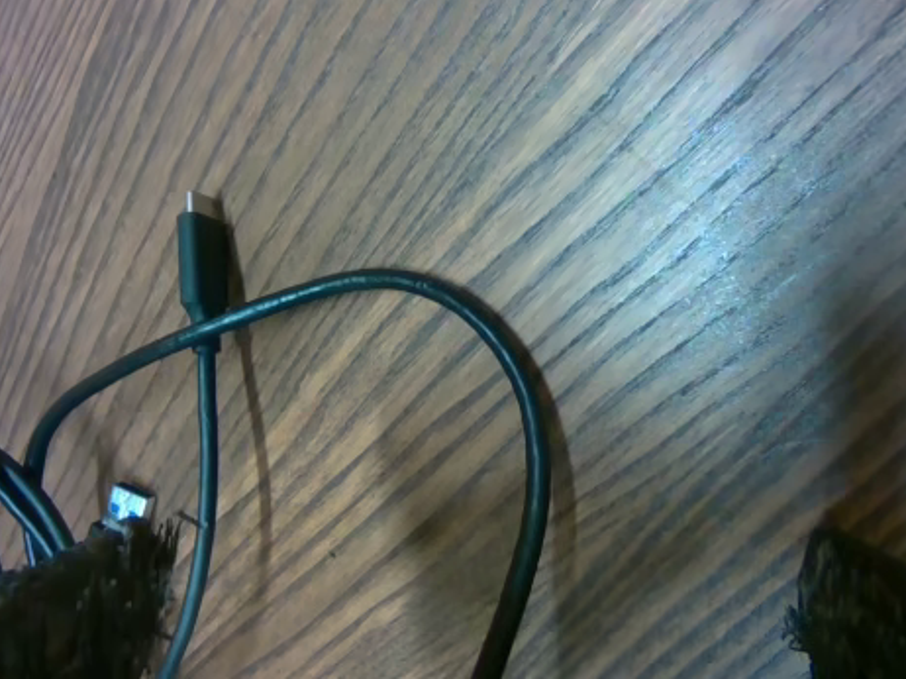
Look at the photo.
**Question:** Not the length, the width: how wide is the black plug at (197, 250)?
**Answer:** Roughly 0.012 m.

**Question:** Estimate how far from the lens the black plug at (197, 250) is.
**Answer:** The depth is 0.158 m.

